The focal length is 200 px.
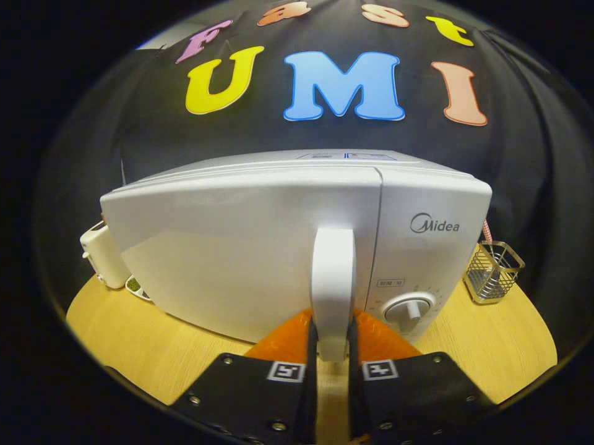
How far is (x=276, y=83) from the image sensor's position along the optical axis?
0.476 m

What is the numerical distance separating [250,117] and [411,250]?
24.66 inches

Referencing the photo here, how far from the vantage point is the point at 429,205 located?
3.35 inches

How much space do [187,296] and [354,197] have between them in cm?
19.8

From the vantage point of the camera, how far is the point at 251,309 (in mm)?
158

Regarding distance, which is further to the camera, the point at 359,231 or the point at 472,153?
the point at 472,153

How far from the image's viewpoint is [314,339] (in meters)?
0.097

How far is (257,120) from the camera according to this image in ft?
1.769

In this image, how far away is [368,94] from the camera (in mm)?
431

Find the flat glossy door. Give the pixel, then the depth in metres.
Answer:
(228,247), 0.127 metres

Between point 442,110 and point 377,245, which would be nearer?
point 377,245

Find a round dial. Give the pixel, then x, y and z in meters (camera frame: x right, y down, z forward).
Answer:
(408, 309), at (0.074, 0.070, 0.112)

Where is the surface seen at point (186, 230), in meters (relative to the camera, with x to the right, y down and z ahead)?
(-0.080, 0.005, 0.131)

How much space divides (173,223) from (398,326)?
0.195 meters

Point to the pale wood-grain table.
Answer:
(136, 339)

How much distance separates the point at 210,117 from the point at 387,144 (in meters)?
0.582

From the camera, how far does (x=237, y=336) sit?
0.201 meters

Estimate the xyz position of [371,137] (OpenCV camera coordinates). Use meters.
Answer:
(0.195, -0.274, 0.488)

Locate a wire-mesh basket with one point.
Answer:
(494, 271)

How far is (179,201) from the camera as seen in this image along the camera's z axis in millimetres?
120

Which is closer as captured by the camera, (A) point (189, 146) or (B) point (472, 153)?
(B) point (472, 153)
